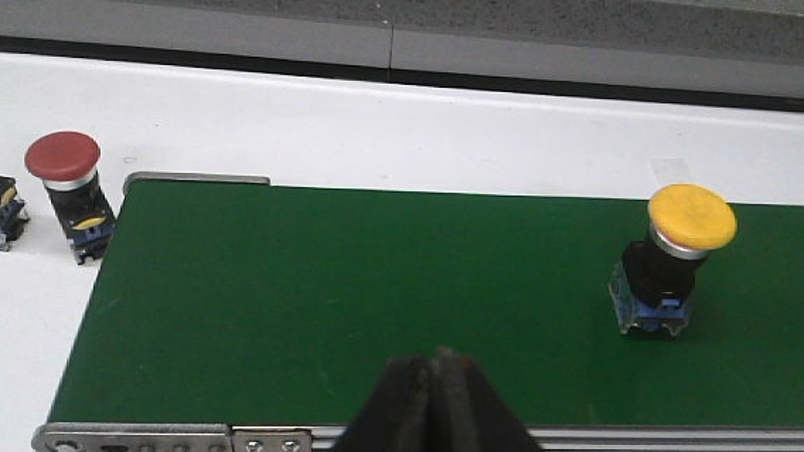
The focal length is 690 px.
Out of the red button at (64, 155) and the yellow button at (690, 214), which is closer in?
yellow button
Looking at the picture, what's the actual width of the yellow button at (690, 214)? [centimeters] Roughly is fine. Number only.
4
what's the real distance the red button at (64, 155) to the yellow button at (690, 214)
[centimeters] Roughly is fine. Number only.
33
